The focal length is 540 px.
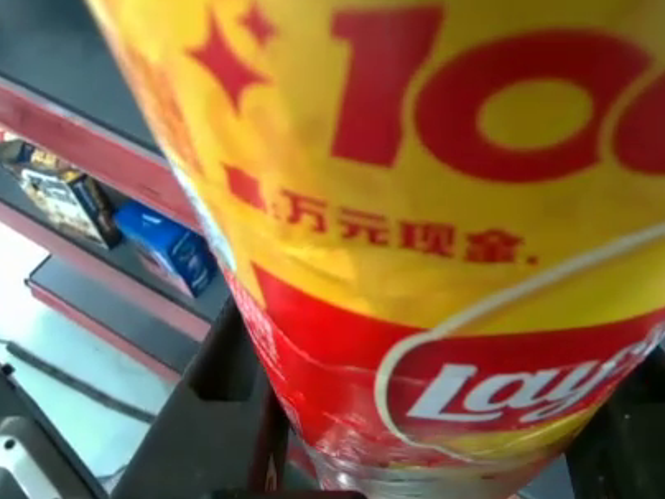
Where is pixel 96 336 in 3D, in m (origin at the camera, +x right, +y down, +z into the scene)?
(-0.560, 0.209, 1.334)

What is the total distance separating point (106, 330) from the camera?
1.26 meters

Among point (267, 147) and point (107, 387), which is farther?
point (107, 387)

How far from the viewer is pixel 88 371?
1.32 m

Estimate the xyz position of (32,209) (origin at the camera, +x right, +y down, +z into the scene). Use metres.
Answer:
(-0.471, -0.062, 0.891)

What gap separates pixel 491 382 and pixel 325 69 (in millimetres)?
41

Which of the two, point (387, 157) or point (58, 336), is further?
point (58, 336)

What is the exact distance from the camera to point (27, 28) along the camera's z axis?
0.50 m

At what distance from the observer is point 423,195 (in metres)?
0.04

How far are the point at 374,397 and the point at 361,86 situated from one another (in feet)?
0.14

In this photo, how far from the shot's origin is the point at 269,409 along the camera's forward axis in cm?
8.6

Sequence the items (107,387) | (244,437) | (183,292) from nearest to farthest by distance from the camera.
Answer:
(244,437) → (183,292) → (107,387)

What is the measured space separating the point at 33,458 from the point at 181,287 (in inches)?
15.36

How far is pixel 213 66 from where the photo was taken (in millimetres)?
40

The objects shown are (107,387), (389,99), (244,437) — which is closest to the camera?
(389,99)

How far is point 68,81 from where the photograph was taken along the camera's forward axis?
0.46 m

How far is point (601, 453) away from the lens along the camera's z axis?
82mm

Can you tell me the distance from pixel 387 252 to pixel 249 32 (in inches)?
0.83

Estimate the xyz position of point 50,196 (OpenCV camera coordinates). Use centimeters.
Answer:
(-39.1, -7.3, 78.5)

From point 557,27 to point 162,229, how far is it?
2.346ft

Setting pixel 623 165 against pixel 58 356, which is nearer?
pixel 623 165

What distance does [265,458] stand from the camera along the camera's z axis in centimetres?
8.0

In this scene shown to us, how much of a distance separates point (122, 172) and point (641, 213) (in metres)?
0.44
